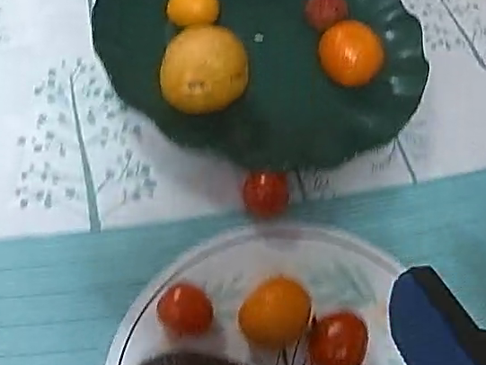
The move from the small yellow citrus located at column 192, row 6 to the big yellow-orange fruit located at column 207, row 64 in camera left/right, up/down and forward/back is 0 inches to the right, 2 inches down and 2 inches back.
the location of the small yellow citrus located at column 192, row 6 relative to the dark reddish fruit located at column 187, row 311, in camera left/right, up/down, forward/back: 0 inches to the right, 7 inches up and 4 inches forward
